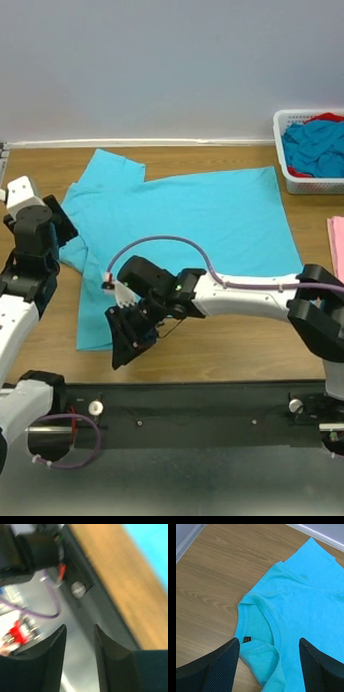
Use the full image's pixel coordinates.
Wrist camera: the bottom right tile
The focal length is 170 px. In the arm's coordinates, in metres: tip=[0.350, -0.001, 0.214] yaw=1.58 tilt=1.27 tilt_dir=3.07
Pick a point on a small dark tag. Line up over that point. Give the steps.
Small dark tag: at (247, 639)
Going straight down, the gripper lands at: (248, 666)
Error right in the picture: about -0.003 m
Error up in the picture: about 0.055 m
Picture right, in the arm's axes = (cos(yaw), sin(yaw)) = (cos(1.58), sin(1.58)) = (-0.009, 1.000)
Picture up, in the arm's axes = (-sin(yaw), cos(yaw)) = (-1.000, -0.009)
Move = error right * picture right + error up * picture up = -0.003 * (-0.009, 1.000) + 0.055 * (-1.000, -0.009) = (-0.055, -0.003) m
Goal = tip + move = (0.350, -0.001) + (-0.055, -0.003) = (0.295, -0.004) m
Distance to move = sqrt((-0.055)^2 + (-0.003)^2) = 0.055 m
Lined up already (within 0.02 m)? 0.055 >= 0.02, so no
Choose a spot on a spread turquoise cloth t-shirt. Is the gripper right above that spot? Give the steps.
Spread turquoise cloth t-shirt: at (316, 615)
Going straight down, the gripper lands at: (248, 666)
Error right in the picture: about 0.158 m
Error up in the picture: about 0.126 m
Picture right, in the arm's axes = (cos(yaw), sin(yaw)) = (cos(1.58), sin(1.58)) = (-0.009, 1.000)
Picture up, in the arm's axes = (-sin(yaw), cos(yaw)) = (-1.000, -0.009)
Move = error right * picture right + error up * picture up = 0.158 * (-0.009, 1.000) + 0.126 * (-1.000, -0.009) = (-0.127, 0.157) m
Goal = tip + move = (0.350, -0.001) + (-0.127, 0.157) = (0.223, 0.156) m
Distance to move = sqrt((-0.127)^2 + 0.157^2) = 0.202 m
Lined up (within 0.02 m)? 0.202 >= 0.02, so no
